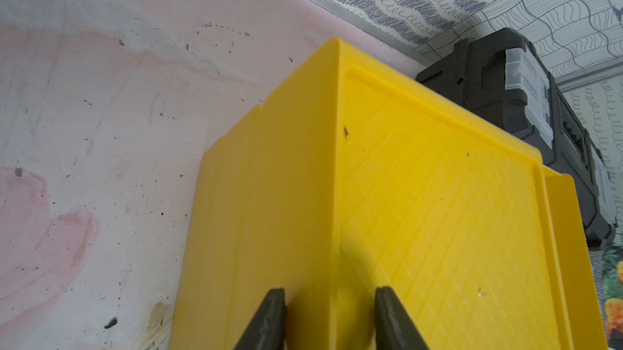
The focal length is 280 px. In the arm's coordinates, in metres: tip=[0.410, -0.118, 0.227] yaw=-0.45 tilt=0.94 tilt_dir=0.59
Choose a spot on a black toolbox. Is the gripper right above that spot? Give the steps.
Black toolbox: at (491, 75)
Going straight down, the gripper lands at: (330, 305)
Error right in the picture ~ 0.317 m
Error up in the picture ~ 0.225 m
Picture right, in the arm's axes = (cos(yaw), sin(yaw)) = (cos(-0.45), sin(-0.45)) = (0.900, -0.435)
Picture up, in the arm's axes = (-sin(yaw), cos(yaw)) = (0.435, 0.900)
Move = error right * picture right + error up * picture up = 0.317 * (0.900, -0.435) + 0.225 * (0.435, 0.900) = (0.383, 0.065) m
New position = tip + move = (0.410, -0.118) + (0.383, 0.065) = (0.793, -0.053) m
Distance to move = sqrt(0.383**2 + 0.065**2) = 0.388 m
Lined up (within 0.02 m)? 0.388 >= 0.02, so no
